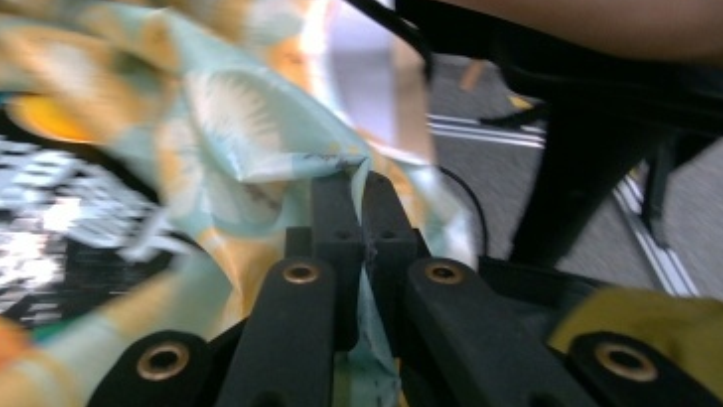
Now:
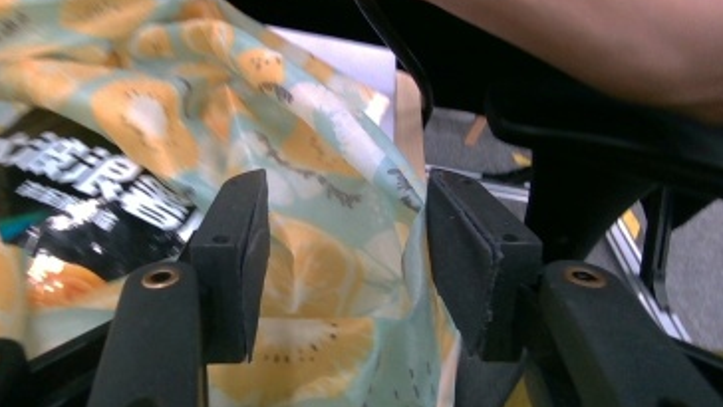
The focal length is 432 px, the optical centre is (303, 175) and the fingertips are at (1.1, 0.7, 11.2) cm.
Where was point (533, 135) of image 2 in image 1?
[550, 82]
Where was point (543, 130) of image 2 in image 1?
[560, 77]
